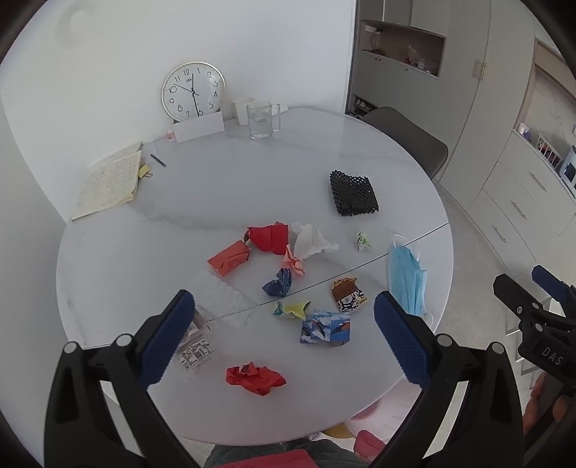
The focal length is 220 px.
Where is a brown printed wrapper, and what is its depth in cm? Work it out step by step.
Position in the image: (348, 294)
Endpoints: (335, 301), (359, 289)
Span in the image = sqrt((359 - 335)**2 + (301 - 289)**2) = 27 px
Actual span ~ 4.5 cm
Depth = focal length * actual span / span in the image = 220 * 4.5 / 27 = 36.7 cm
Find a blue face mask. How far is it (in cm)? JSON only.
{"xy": [407, 279], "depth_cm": 34.5}
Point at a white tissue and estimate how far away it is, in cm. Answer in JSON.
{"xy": [310, 239], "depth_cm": 41.5}
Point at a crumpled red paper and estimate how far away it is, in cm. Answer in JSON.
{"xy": [256, 379], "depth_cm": 24.3}
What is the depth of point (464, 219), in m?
1.422
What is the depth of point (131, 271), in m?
0.395
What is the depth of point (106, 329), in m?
0.310
